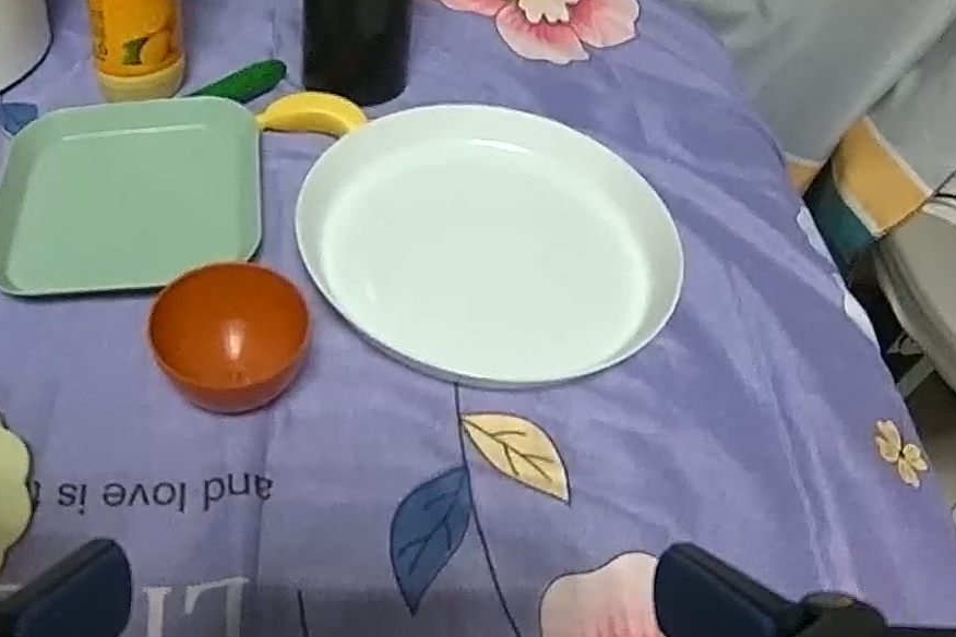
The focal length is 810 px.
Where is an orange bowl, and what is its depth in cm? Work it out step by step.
Pixel: (229, 337)
Endpoints: (147, 338), (310, 338)
Apparent span = 310 - 147 = 163 px
Actual span ≈ 6.6 cm
Distance = focal length · actual span / apparent span = 810 · 6.6 / 163 = 32.8 cm
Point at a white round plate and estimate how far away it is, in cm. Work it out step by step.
Pixel: (488, 244)
Endpoints: (299, 194), (678, 297)
Apparent span = √((678 - 299)² + (297 - 194)²) = 393 px
Actual span ≈ 19.1 cm
Distance = focal length · actual span / apparent span = 810 · 19.1 / 393 = 39.4 cm
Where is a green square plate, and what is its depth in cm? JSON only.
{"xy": [128, 197], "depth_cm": 40.1}
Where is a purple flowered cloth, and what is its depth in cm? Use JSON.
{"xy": [742, 397], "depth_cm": 35.3}
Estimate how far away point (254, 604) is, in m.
0.276
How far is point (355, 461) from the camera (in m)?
0.317
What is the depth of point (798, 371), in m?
0.367
